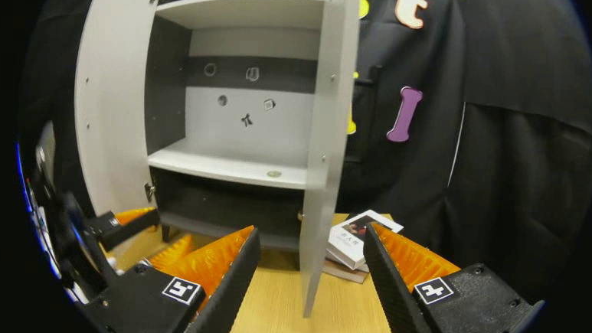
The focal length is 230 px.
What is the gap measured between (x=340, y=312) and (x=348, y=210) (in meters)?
0.748

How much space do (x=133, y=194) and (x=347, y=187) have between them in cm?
92.4

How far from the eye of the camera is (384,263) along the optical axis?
0.105 meters

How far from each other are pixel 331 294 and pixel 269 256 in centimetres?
24.0

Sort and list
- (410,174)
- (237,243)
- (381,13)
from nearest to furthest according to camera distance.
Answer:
1. (237,243)
2. (381,13)
3. (410,174)

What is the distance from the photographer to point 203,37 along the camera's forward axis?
62.0cm

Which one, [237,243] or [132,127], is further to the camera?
[132,127]

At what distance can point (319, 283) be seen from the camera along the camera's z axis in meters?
0.565

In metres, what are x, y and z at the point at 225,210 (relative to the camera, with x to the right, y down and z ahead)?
(-0.215, 0.156, 0.675)

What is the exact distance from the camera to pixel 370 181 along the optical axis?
1099 mm

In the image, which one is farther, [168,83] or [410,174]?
[410,174]

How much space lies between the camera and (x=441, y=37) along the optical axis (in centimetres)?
80.8

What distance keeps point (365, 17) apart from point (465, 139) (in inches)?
32.71

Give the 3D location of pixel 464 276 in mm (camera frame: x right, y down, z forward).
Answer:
(71, 57, 66)

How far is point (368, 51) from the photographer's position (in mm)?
861

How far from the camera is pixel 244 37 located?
62.1 centimetres

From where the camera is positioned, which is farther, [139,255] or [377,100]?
[377,100]

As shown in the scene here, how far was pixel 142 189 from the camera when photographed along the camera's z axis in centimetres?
56.1

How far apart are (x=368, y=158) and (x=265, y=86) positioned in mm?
619

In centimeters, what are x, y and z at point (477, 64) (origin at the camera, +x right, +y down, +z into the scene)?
(87.8, -54.2, 72.9)

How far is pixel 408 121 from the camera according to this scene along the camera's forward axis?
3.217 feet

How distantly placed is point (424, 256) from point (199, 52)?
837mm

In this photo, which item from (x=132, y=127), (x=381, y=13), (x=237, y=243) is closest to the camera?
(x=237, y=243)
